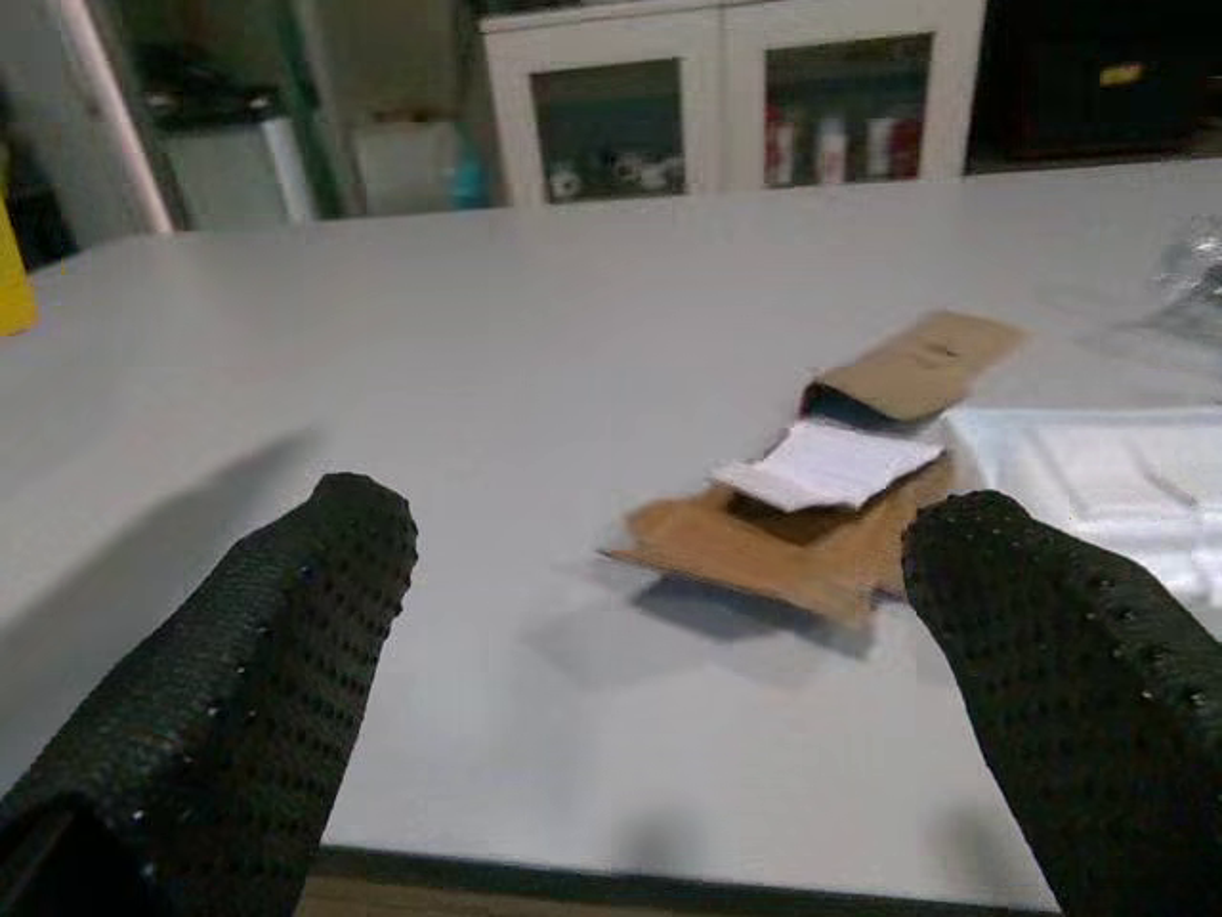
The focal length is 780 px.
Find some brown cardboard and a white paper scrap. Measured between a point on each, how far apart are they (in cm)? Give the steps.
Brown cardboard: at (923, 371), depth ≈ 36.9 cm
White paper scrap: at (825, 467), depth ≈ 28.8 cm
Gap across the image ≈ 8.2 cm
Depth gap = 36.9 - 28.8 = 8.1 cm
Straight-line distance = √(gap across the image² + depth gap²) = √(8.2² + 8.1²) = 11.5 cm
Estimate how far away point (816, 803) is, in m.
0.191
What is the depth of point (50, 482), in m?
0.380
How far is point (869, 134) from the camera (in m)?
1.170
